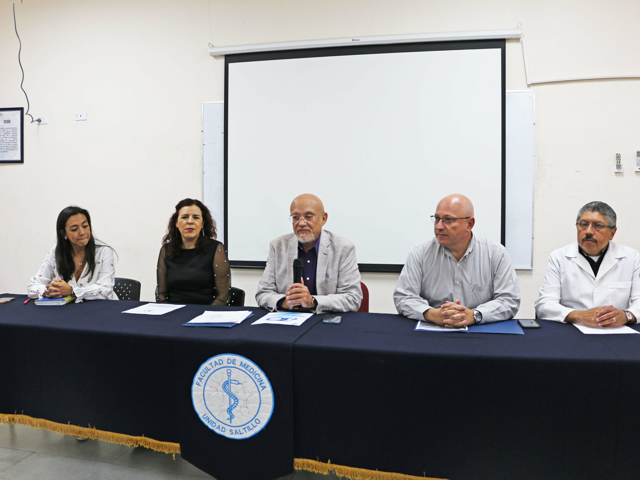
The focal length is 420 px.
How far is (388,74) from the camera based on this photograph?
11.1 ft

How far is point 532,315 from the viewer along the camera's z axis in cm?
338

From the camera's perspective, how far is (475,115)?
10.7 ft

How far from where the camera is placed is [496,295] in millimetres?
2080

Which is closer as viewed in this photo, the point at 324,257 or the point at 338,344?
the point at 338,344

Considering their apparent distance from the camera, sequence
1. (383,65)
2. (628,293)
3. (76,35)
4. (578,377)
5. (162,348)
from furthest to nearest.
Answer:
1. (76,35)
2. (383,65)
3. (628,293)
4. (162,348)
5. (578,377)

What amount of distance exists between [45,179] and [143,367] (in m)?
3.28

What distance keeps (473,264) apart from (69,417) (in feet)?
6.55

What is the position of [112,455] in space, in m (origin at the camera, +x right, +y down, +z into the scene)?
(-1.04, 1.08, 2.09)

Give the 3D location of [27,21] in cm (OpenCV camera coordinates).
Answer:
(-285, -213, 408)

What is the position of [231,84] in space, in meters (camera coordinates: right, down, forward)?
(-0.77, -1.36, 3.64)

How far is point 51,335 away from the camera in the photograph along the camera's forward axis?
181 cm

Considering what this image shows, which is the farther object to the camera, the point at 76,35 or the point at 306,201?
the point at 76,35

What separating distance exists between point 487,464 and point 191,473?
131cm

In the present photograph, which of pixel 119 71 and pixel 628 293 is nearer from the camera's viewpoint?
pixel 628 293

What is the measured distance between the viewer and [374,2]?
3.39 meters

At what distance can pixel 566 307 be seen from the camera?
2.07 m

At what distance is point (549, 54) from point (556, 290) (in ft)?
6.54

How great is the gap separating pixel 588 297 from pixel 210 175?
298cm

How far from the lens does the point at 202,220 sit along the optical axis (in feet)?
9.10

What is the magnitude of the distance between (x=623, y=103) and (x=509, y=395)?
281cm

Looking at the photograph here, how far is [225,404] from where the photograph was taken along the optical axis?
1.58 m

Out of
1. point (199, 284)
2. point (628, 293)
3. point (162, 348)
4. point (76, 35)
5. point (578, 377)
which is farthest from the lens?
point (76, 35)
